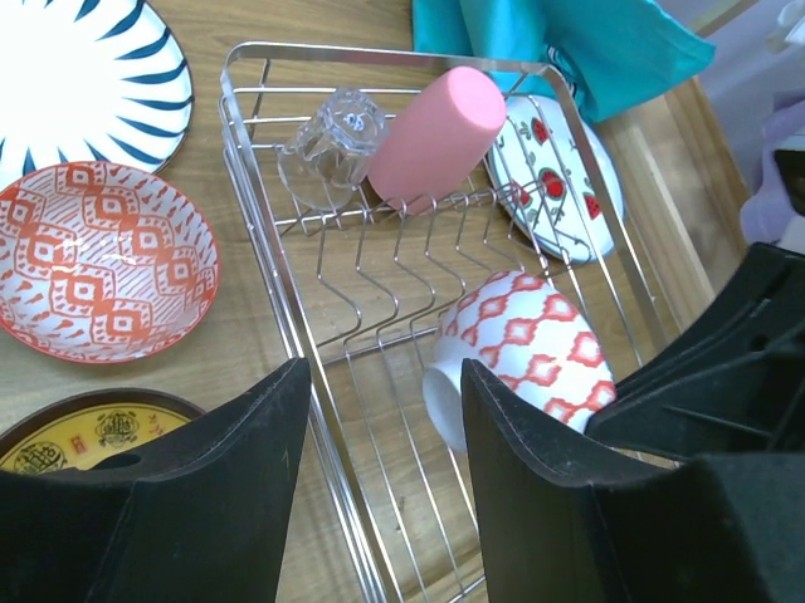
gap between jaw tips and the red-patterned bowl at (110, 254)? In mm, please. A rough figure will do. 251mm away.
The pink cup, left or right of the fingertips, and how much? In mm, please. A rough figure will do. 30mm to the right.
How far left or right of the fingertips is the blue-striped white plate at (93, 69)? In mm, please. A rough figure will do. I'd say 214mm to the left.
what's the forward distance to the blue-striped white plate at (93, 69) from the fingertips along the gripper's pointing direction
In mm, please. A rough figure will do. 268mm or so.
